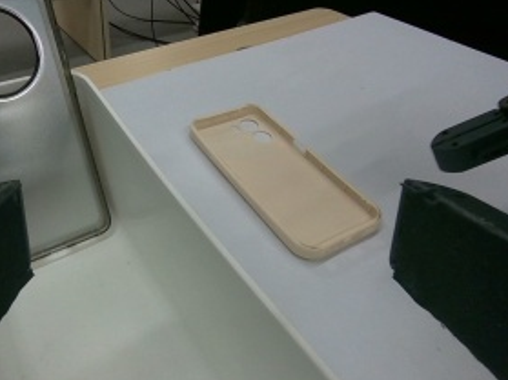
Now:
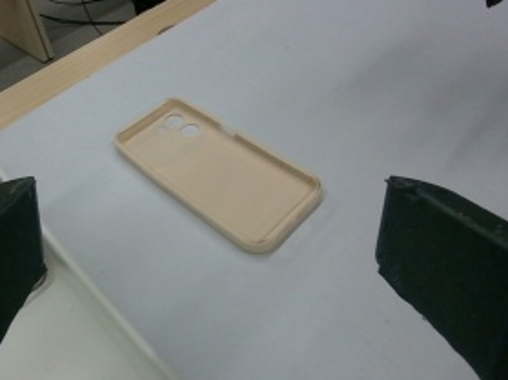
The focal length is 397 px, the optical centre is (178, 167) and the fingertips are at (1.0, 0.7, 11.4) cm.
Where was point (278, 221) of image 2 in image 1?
[332, 235]
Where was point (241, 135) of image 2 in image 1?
[311, 153]
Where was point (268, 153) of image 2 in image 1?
[335, 175]
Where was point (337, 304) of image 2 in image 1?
[380, 323]
